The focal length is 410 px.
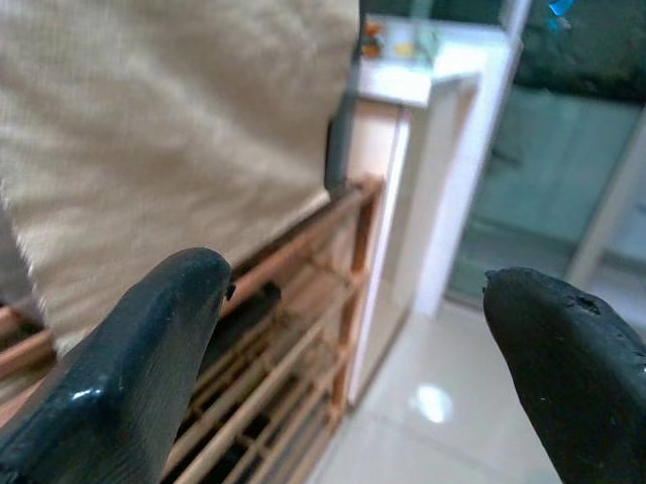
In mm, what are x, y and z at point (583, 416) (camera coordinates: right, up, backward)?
(45, -31, -68)

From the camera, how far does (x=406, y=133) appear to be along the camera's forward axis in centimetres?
63.9

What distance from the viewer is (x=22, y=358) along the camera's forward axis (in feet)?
0.904

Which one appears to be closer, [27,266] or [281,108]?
[27,266]

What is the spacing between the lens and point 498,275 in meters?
0.094

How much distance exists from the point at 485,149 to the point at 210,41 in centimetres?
94.9

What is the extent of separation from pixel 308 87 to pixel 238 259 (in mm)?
174

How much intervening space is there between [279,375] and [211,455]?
0.443 feet

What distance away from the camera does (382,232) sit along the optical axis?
2.393 ft

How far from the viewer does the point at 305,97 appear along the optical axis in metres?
0.383

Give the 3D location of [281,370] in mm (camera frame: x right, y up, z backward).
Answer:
(-53, -179, -542)

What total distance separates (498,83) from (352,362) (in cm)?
75.7

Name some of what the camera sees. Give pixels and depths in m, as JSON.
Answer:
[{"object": "beige cloth", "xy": [172, 130], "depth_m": 0.256}]

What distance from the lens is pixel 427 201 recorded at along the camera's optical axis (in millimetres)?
957

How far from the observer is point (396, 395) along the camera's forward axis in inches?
40.25

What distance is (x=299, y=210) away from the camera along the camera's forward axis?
45.1cm

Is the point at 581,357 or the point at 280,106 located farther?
the point at 280,106

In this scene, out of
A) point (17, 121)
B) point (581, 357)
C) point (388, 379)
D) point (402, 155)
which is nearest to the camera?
point (581, 357)
